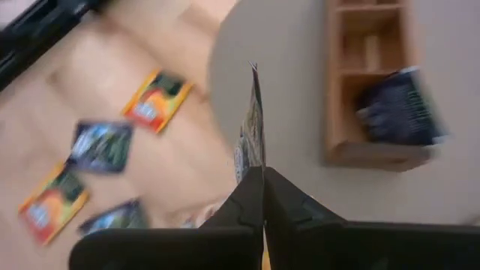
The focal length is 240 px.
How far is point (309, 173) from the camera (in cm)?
25.3
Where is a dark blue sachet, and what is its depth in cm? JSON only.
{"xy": [397, 105], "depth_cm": 20.0}
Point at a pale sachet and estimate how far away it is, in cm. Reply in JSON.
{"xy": [251, 128], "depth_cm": 12.4}
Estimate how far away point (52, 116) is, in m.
0.333
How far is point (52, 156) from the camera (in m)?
0.313
